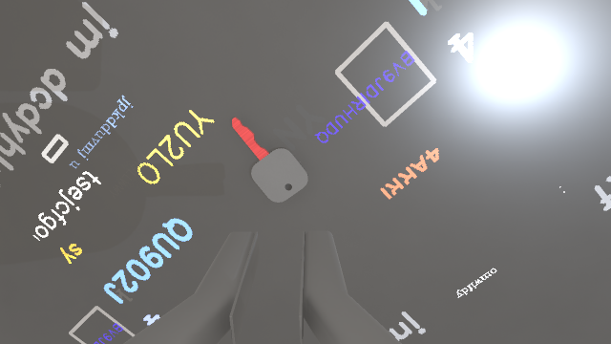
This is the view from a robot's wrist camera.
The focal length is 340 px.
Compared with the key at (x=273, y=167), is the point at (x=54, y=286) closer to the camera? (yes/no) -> No
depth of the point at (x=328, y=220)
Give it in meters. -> That's 0.197 m.
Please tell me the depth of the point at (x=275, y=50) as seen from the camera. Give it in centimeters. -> Somewhere near 17.1 cm.
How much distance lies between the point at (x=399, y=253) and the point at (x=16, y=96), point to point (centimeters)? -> Around 22.8 cm, point to point.
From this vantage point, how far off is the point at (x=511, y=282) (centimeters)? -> The depth is 20.3 cm.
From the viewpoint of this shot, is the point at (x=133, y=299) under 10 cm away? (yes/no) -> No
